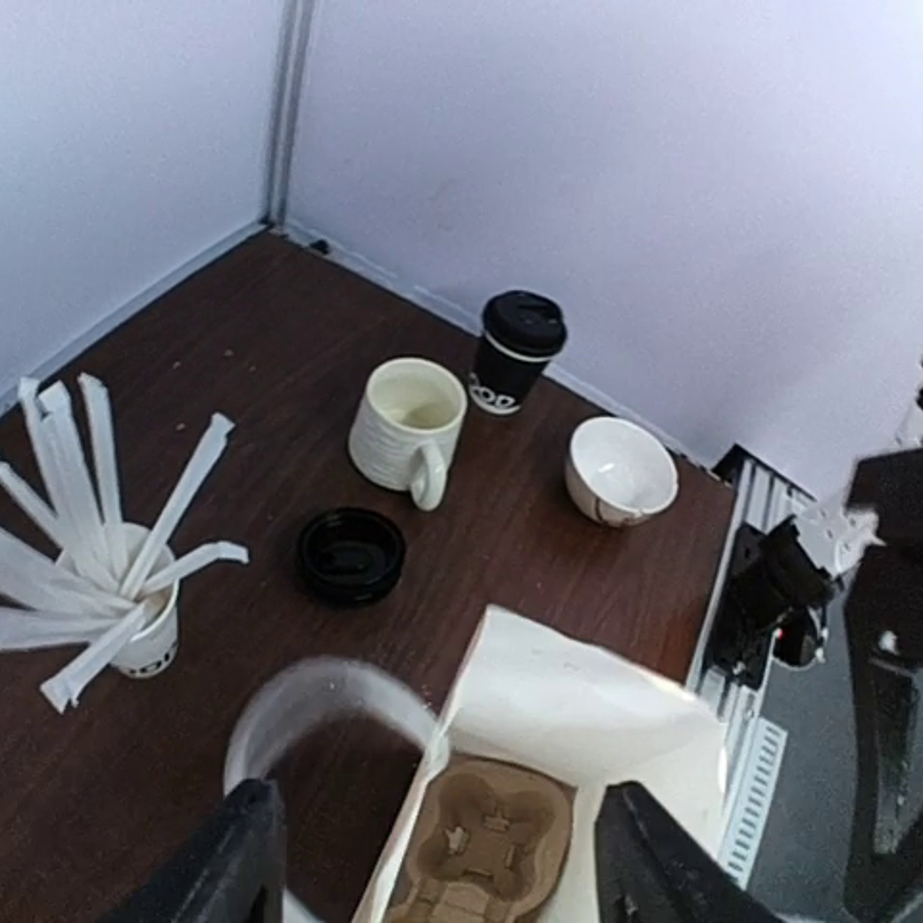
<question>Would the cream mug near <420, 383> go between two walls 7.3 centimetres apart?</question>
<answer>no</answer>
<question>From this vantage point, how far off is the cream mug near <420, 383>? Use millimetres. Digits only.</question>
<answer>602</answer>
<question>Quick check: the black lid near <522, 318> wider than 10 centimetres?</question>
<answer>no</answer>
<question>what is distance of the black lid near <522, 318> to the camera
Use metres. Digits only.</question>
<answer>0.618</answer>
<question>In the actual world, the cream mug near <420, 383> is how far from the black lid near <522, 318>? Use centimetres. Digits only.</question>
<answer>12.2</answer>
